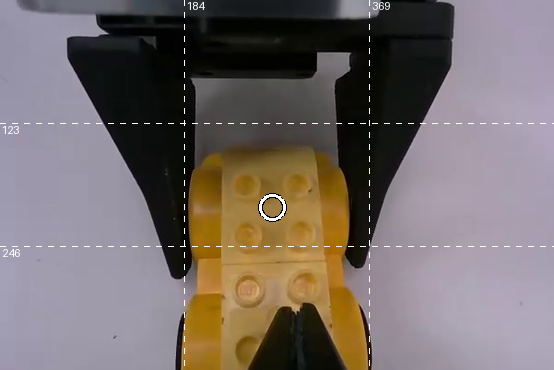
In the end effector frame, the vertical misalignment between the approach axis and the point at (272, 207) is 20 mm up.
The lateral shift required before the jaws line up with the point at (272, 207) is 8 mm left.
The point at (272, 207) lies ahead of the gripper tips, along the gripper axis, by 29 mm.
